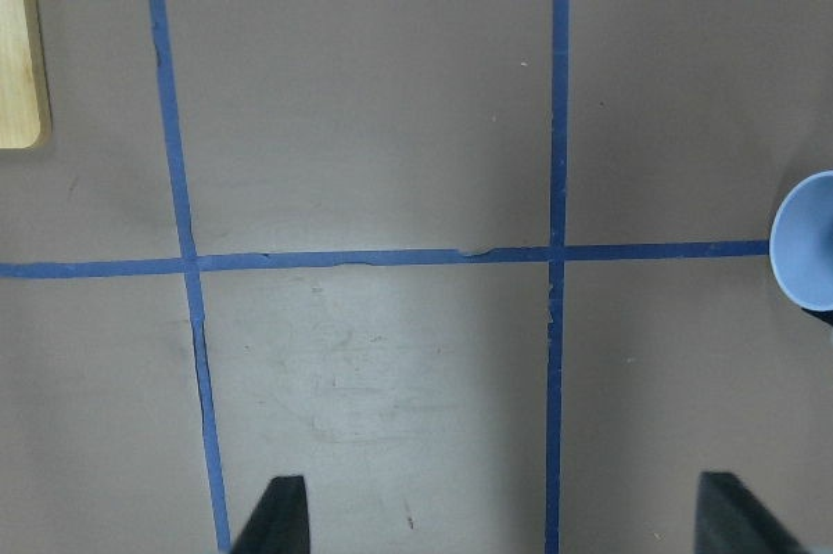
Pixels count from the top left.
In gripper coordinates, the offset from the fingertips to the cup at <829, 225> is 20.9 cm right, 5.3 cm up and 25.2 cm forward.
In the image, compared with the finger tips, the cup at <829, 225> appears higher.
